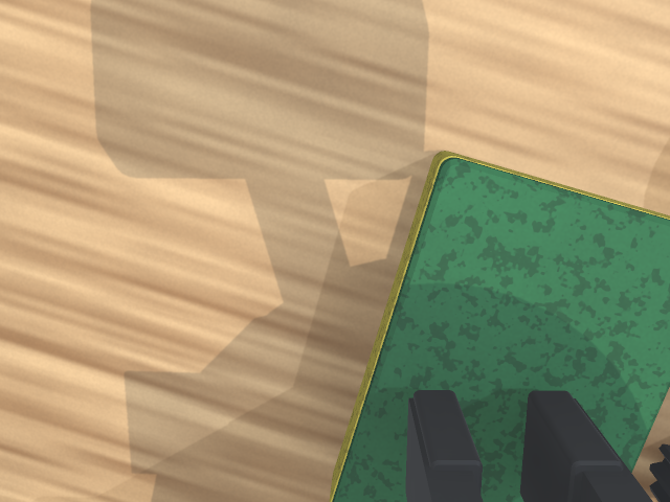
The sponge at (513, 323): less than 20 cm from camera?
Yes

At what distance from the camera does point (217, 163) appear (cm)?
About 15.1 cm

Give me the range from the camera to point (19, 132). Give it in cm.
About 15.3 cm

